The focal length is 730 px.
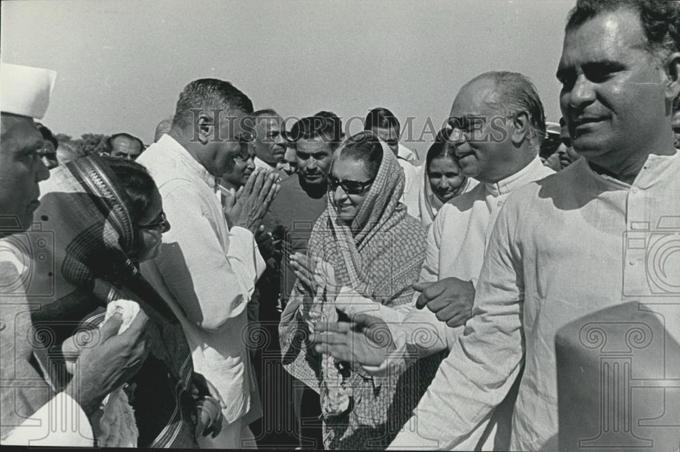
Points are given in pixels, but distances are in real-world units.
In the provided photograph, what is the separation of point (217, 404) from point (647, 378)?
1.65 m

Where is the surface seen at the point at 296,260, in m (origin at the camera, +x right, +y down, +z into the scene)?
(-0.17, 0.14, 2.89)

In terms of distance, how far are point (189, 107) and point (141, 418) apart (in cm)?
127

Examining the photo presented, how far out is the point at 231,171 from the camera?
295 centimetres

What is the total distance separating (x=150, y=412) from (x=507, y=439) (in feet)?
4.62

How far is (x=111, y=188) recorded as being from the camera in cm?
290

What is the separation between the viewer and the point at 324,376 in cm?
289

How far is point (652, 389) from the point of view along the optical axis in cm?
266

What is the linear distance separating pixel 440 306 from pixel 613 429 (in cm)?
76

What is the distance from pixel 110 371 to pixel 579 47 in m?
2.14

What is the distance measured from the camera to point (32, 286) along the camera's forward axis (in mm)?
2967

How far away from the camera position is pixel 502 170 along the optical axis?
109 inches

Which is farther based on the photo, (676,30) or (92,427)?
(92,427)

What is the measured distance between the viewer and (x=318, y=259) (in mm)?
2867

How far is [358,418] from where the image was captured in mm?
2881

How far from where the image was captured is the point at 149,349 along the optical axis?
292 cm

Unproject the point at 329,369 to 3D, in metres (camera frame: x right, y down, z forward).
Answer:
(-0.04, 0.56, 2.89)

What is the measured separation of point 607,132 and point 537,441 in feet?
3.64

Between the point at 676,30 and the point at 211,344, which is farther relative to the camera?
the point at 211,344

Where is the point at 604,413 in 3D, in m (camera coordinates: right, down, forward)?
(0.95, 0.67, 2.65)
